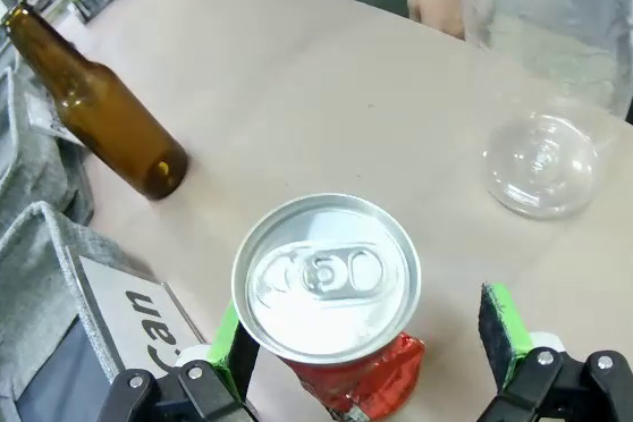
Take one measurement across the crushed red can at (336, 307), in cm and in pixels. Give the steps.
Physical span ≈ 4.8 cm
Edge pixels: (284, 360), (407, 236)
Apparent span = √((407 - 284)² + (360 - 236)²) = 175 px
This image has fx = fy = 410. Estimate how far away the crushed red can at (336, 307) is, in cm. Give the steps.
Depth = focal length · physical span / apparent span = 410 · 4.8 / 175 = 11.2 cm
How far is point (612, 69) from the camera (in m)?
0.13
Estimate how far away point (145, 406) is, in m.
0.08
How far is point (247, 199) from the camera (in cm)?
29.1
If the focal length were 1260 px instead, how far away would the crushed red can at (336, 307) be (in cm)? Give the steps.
Depth = focal length · physical span / apparent span = 1260 · 4.8 / 175 = 34.6 cm
